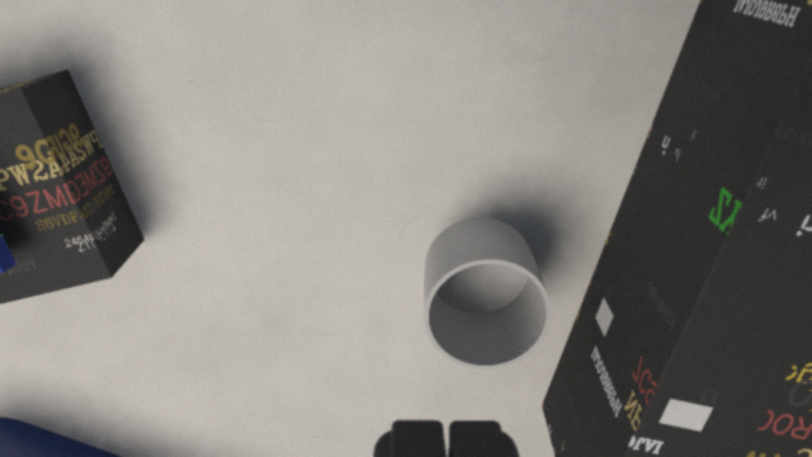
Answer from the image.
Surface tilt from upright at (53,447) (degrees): 0 deg
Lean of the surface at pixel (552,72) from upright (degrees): 90 deg
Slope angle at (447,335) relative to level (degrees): 90 deg
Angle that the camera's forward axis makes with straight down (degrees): 24 deg
